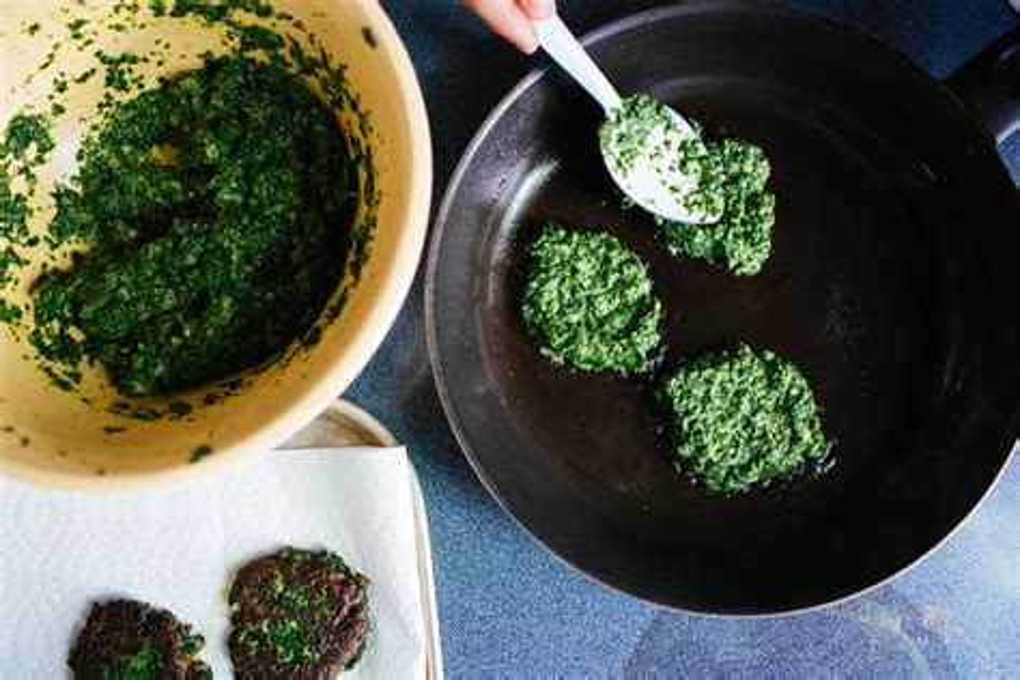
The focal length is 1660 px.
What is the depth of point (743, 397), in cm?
79.6
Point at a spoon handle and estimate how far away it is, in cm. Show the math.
Position in the image: (575, 61)
Edges: (541, 20), (616, 106)
Size in pixels = √((616 - 541)² + (106 - 20)²) = 114 px
Physical size ≈ 5.2 cm
Depth = focal length · physical size / size in pixels = 1660 · 5.2 / 114 = 75.7 cm
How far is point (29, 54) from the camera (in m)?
0.703
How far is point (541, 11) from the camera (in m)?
0.739
